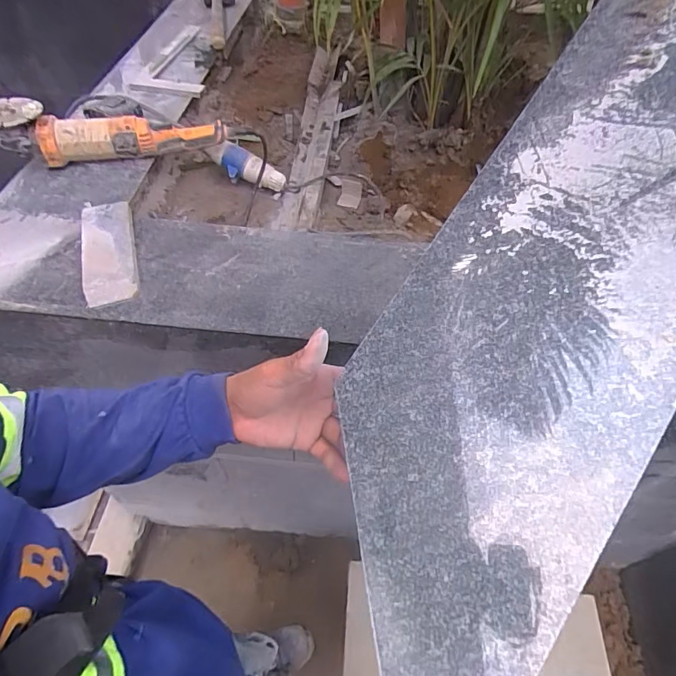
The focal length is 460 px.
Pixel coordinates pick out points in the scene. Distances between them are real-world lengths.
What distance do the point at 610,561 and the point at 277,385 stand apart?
4.506 feet

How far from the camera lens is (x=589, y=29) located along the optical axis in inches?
18.06

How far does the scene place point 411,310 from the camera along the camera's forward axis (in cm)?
39.1

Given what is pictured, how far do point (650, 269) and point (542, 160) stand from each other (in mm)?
138

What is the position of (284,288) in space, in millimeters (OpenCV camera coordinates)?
(-77, -71, 667)

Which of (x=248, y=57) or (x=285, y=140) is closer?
(x=285, y=140)

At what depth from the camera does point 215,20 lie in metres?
1.31

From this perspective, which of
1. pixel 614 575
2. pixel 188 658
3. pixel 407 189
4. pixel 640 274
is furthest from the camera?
pixel 614 575

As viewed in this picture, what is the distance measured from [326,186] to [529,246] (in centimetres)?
66.0

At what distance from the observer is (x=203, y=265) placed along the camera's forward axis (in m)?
0.69

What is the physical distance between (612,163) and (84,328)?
648 mm

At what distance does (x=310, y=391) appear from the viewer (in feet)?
1.47

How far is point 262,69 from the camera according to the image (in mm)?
1331

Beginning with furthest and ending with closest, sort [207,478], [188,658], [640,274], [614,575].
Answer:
[614,575]
[207,478]
[188,658]
[640,274]

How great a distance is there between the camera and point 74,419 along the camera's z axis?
43.6cm

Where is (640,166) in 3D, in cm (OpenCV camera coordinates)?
(24.9, -14.1, 38.0)

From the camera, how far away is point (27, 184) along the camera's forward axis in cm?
78.9

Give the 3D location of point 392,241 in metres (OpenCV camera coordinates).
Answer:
(0.086, -0.152, 0.729)

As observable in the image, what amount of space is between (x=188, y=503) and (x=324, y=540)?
408 millimetres

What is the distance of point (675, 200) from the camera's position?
14.09 inches

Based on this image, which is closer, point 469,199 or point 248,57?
point 469,199

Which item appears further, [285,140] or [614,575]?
[614,575]

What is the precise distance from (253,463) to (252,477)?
0.08m
